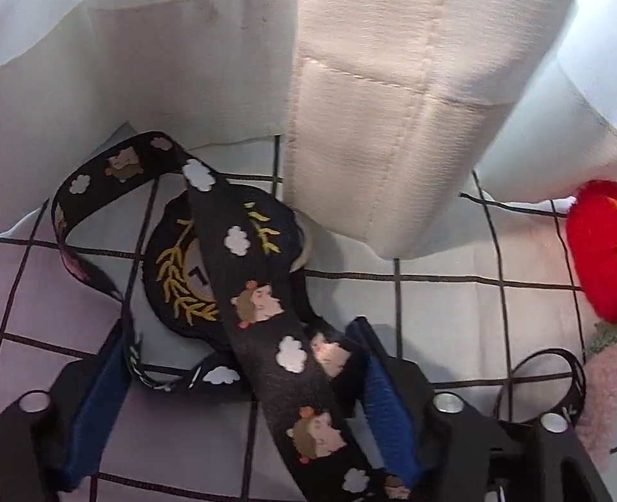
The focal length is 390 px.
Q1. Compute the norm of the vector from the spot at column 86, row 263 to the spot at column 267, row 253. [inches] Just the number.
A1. 2.7

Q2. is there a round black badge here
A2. Yes

